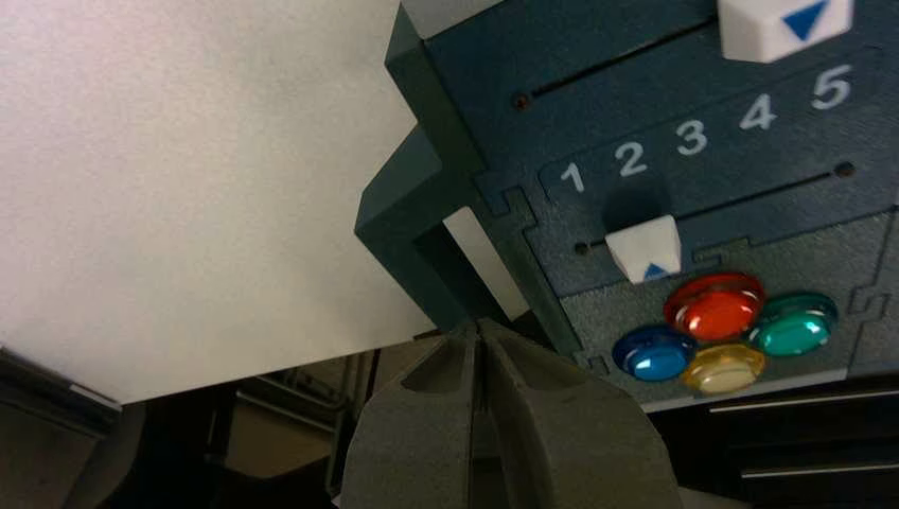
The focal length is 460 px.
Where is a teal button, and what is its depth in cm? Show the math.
Pixel: (797, 320)
Edges: (757, 325), (834, 325)
Span in the image = 834 - 757 = 77 px
Physical span: about 2.6 cm
Depth = focal length * physical span / span in the image = 460 * 2.6 / 77 = 15.5 cm
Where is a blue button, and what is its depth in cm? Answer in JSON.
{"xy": [653, 352], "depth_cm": 17.7}
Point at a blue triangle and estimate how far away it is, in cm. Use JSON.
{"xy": [804, 23], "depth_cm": 7.9}
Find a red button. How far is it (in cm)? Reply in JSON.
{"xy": [712, 308], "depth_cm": 15.5}
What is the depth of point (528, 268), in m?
0.151
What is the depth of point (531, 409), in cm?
8.2
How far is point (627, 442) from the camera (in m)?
0.071
